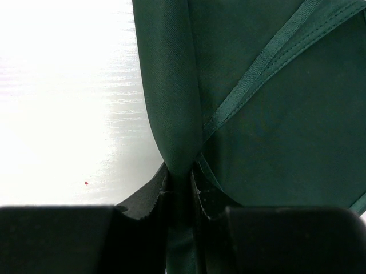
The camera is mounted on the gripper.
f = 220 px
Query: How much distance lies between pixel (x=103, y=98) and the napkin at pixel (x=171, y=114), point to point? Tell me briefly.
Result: ~0.045 m
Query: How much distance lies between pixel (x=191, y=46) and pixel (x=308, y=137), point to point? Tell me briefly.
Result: ~0.111 m
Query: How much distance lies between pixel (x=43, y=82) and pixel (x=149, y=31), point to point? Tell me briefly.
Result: ~0.069 m
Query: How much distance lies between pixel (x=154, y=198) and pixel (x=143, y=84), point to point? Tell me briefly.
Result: ~0.071 m
